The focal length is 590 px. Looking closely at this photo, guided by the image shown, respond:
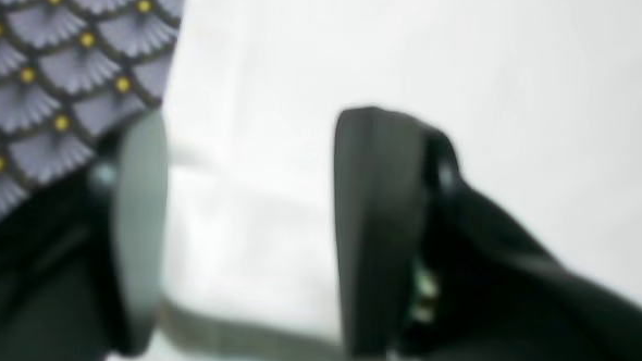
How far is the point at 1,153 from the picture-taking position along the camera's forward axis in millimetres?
212

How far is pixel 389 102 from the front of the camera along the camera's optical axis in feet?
0.77

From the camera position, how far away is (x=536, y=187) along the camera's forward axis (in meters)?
0.23

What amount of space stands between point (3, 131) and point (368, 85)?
143 millimetres

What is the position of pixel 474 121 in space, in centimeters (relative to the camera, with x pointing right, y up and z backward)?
(5.8, 2.3, -23.6)

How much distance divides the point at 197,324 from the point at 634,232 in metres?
0.16

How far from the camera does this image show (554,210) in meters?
0.22

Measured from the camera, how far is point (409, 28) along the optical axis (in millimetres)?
250

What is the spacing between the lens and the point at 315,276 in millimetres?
204

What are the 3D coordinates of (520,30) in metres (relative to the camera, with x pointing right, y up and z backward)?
(0.081, 0.062, -0.255)

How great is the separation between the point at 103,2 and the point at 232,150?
0.293 feet

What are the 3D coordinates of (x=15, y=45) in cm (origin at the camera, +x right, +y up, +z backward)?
(-12.5, 5.5, -23.0)

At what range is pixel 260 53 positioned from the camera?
23.9cm

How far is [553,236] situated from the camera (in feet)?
0.72

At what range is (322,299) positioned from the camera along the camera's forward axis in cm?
20.1

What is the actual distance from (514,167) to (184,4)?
14.8 cm

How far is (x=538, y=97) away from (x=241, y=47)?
4.70 inches
